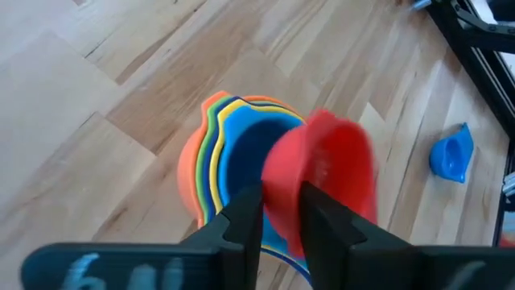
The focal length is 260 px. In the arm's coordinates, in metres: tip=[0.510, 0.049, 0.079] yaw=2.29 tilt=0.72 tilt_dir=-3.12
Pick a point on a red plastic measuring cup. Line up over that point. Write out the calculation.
Red plastic measuring cup: pixel (327, 174)
Spot straight below the gripper: (213, 194)
Offset right in the image ≈ 0.026 m
Offset up in the image ≈ 0.009 m
Image right, in the arm's axes = (cos(yaw), sin(yaw)) = (cos(2.29), sin(2.29)) = (-0.659, 0.752)
Image up, in the arm's axes = (-sin(yaw), cos(yaw)) = (-0.752, -0.659)
Move = offset right × image right + offset up × image up = 0.026 × (-0.659, 0.752) + 0.009 × (-0.752, -0.659) = (-0.024, 0.014) m
Target = tip + move = (0.510, 0.049) + (-0.024, 0.014) = (0.486, 0.063) m
Distance to move = √((-0.024)² + 0.014²) = 0.028 m
Lined up to begin with (within 0.02 m)? 0.028 ≥ 0.02, so no
